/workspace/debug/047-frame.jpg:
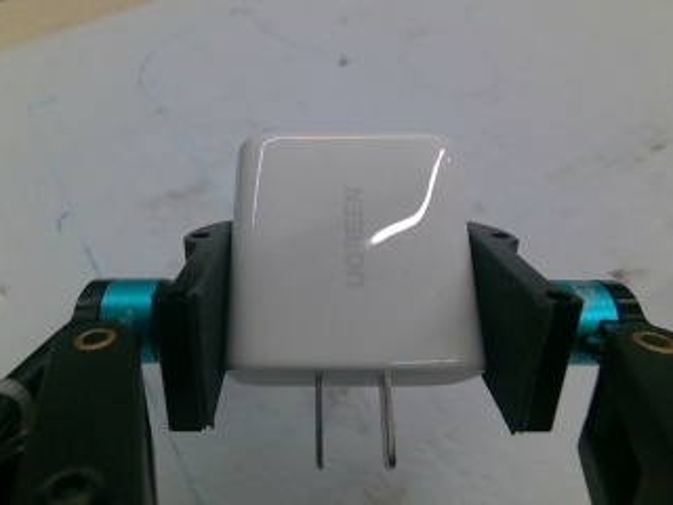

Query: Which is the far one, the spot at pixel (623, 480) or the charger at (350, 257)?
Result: the charger at (350, 257)
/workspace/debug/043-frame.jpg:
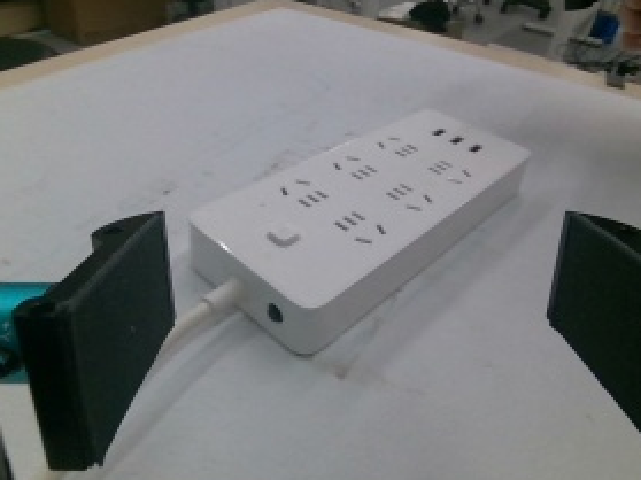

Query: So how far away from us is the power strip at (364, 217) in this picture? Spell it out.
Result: twenty-five centimetres
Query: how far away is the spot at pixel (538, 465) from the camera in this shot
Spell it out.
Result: nineteen centimetres
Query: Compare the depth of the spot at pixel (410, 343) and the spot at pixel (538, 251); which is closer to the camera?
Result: the spot at pixel (410, 343)
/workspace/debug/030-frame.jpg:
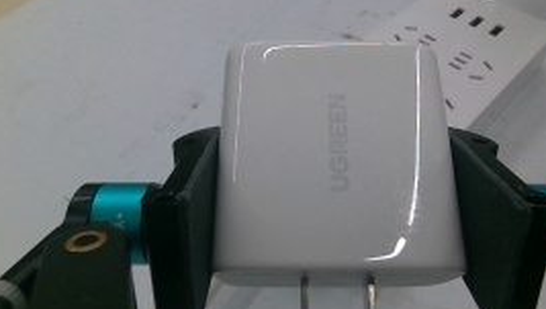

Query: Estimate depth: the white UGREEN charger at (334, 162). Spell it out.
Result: nine centimetres
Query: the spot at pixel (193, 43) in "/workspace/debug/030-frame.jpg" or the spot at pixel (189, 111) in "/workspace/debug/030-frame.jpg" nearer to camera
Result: the spot at pixel (189, 111) in "/workspace/debug/030-frame.jpg"
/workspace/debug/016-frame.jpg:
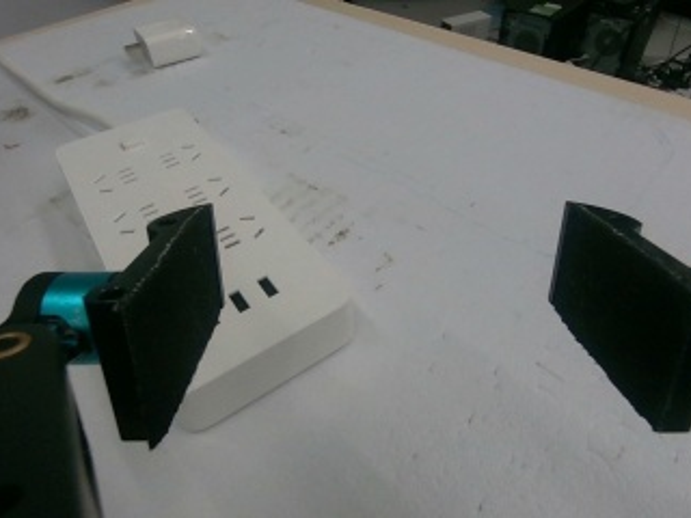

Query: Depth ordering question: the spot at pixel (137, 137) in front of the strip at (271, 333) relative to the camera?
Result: nope
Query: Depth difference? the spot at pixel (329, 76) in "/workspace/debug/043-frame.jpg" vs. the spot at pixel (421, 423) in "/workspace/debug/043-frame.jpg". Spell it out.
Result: twenty-nine centimetres
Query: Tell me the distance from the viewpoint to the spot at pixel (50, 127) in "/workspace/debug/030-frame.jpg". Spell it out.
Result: twenty-nine centimetres
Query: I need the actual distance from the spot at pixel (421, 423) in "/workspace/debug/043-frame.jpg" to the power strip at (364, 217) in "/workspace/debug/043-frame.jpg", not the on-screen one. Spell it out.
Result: ten centimetres
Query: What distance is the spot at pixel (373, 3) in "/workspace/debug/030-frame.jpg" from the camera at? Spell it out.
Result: thirty-five centimetres
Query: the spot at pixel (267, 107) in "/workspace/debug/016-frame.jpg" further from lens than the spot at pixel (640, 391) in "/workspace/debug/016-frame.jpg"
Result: yep
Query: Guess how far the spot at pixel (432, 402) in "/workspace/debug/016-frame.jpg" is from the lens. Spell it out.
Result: twenty centimetres
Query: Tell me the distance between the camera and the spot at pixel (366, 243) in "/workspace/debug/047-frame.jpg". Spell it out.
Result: nine centimetres
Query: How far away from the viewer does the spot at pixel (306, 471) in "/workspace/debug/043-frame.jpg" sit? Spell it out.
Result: eighteen centimetres
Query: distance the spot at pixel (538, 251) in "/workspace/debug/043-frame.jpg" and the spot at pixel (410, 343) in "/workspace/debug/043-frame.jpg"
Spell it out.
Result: twelve centimetres
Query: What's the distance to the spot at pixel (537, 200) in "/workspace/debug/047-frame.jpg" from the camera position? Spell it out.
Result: twenty centimetres
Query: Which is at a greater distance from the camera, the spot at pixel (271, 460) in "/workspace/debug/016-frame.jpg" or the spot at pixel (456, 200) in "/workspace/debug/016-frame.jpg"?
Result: the spot at pixel (456, 200) in "/workspace/debug/016-frame.jpg"
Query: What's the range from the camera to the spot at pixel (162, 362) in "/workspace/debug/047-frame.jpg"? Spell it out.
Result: eight centimetres
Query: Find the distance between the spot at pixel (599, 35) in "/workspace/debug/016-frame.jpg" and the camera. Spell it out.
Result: one hundred forty-one centimetres
